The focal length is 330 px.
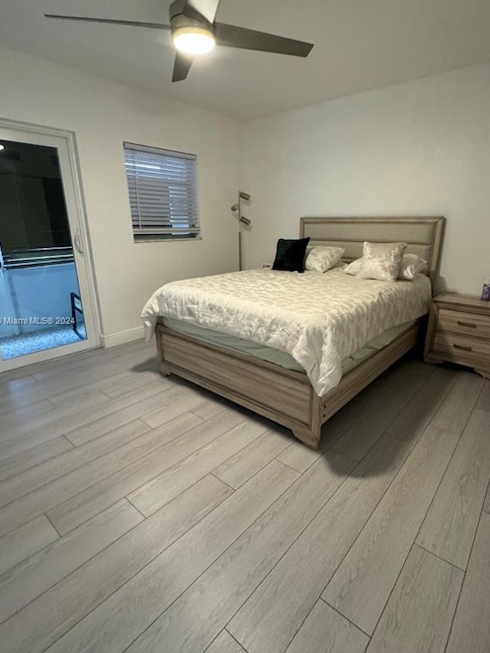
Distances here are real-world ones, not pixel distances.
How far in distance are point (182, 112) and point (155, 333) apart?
102 inches

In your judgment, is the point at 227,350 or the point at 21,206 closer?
the point at 227,350

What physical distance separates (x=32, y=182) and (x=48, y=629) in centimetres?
317

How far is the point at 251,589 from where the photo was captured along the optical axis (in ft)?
4.00

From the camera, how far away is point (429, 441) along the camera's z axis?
194cm

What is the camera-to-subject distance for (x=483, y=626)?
1061 mm

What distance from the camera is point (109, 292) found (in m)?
3.53

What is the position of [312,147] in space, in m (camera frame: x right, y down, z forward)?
(0.78, -2.04, 3.71)

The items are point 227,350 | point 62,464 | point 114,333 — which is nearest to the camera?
point 62,464

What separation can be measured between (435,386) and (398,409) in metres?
0.53

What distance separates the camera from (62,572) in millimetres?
1319

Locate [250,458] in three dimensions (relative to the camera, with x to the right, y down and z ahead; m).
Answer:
(0.04, 0.74, 1.86)

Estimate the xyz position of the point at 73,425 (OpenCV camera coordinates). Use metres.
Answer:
(-1.10, 0.64, 2.24)

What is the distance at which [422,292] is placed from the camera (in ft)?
9.34

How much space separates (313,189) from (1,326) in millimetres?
3460

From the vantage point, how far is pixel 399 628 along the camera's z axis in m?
1.08

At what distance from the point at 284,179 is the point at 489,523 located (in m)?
3.83

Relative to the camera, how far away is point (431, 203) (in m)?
3.03

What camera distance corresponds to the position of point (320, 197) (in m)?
3.79

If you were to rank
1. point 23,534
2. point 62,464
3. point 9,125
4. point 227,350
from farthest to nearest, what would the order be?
point 9,125
point 227,350
point 62,464
point 23,534

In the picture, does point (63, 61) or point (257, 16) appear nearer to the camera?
point (257, 16)

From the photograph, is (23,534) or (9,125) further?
(9,125)

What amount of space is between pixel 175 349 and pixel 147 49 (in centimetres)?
226
